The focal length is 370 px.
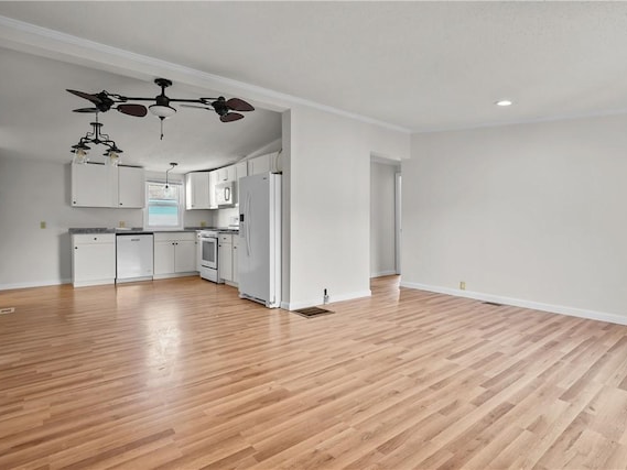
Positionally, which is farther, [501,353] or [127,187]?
[127,187]

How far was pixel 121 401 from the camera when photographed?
2.29m

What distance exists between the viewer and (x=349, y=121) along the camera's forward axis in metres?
5.19

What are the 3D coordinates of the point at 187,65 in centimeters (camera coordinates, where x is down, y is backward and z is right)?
(-161, -346, -119)

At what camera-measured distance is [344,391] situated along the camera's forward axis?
2455 mm

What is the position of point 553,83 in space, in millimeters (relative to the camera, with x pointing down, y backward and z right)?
(-1533, -3748, 2420)

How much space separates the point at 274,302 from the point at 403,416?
283 cm

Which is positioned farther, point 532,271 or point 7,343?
point 532,271

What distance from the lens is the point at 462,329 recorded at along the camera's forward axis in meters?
3.90

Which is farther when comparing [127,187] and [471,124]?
[127,187]

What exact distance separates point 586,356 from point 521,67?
264 cm

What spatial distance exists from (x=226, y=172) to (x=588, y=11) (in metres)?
5.95

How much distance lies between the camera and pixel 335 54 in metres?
3.25

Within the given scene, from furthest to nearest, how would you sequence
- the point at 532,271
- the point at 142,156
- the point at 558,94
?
the point at 142,156, the point at 532,271, the point at 558,94

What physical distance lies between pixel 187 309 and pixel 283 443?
323cm

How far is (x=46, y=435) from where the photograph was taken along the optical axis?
6.26 ft

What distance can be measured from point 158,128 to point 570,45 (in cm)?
506

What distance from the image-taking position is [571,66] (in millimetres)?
3362

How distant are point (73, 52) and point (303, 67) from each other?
1.94m

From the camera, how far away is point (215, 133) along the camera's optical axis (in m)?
5.74

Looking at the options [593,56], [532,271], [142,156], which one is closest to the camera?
[593,56]

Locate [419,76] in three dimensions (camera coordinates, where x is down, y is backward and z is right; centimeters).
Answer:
(-160, -372, 106)

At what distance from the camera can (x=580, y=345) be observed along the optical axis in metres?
3.50
